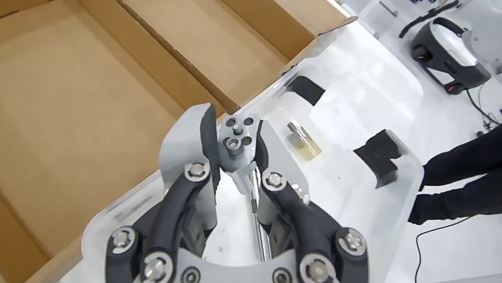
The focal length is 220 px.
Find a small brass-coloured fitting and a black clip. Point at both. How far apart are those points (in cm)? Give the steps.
Small brass-coloured fitting: pixel (301, 145), depth ≈ 32.0 cm
Black clip: pixel (381, 154), depth ≈ 27.8 cm
Offset across the image ≈ 9.5 cm
Depth offset = 32.0 − 27.8 = 4.2 cm
Straight-line distance = √(offset across the image² + depth offset²) = √(9.5² + 4.2²) = 10.4 cm
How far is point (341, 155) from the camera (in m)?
0.347
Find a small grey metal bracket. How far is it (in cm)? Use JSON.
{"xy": [236, 145], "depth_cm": 12.0}
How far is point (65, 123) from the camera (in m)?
0.235
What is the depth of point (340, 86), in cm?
42.0
